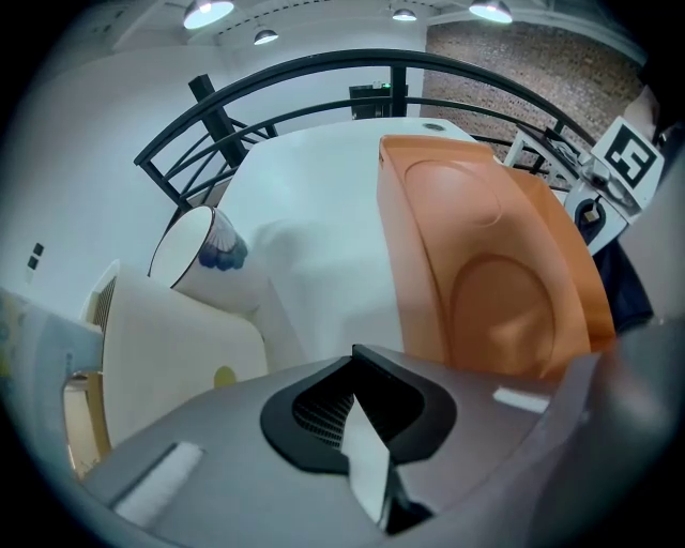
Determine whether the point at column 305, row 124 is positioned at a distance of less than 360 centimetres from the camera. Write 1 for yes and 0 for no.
1
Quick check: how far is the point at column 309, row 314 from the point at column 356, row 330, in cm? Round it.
5 centimetres
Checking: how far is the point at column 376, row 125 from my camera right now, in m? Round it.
0.32 metres
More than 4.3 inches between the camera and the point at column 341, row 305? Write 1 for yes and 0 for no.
1
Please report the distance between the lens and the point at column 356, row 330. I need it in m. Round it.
0.15 metres
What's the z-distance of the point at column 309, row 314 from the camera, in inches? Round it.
6 inches
